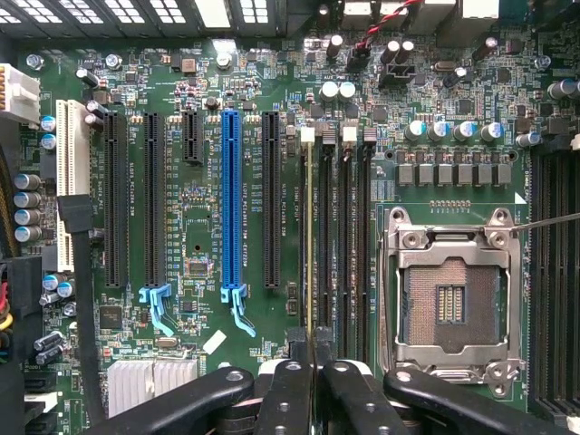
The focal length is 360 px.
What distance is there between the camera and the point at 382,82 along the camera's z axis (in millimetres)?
185

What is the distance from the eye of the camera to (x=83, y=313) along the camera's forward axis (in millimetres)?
180

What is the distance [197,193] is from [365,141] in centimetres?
9.1

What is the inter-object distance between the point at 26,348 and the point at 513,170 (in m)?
0.269

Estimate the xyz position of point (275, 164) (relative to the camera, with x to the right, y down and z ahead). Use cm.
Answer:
(-0.7, -3.0, 18.5)

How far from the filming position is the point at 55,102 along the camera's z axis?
7.41 inches

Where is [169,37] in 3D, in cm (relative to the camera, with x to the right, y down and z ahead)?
(-6.4, -9.9, 18.9)

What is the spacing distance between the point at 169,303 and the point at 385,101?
158 mm

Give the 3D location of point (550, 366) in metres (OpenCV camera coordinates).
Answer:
(0.141, 0.078, 0.190)

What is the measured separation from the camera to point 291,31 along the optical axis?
0.619ft

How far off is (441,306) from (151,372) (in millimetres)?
156

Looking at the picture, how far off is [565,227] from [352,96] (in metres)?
0.133

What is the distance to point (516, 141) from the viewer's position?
0.623 ft

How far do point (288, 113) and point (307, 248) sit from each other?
0.072m

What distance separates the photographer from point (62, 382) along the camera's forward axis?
0.191m

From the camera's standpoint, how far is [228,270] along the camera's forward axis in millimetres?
181

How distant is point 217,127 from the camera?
0.190m

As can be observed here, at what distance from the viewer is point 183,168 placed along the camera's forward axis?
19.0 centimetres
